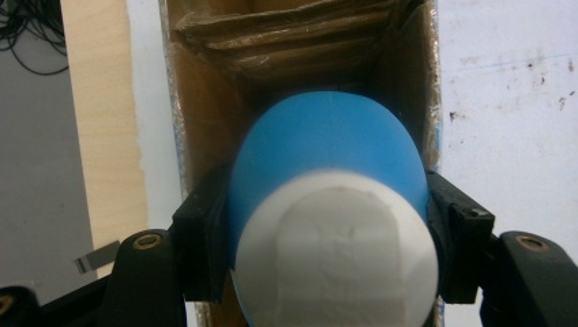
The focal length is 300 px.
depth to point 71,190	1067 mm
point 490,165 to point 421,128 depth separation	149 mm
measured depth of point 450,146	267 mm
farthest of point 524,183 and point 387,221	point 524,183
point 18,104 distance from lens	1087 mm
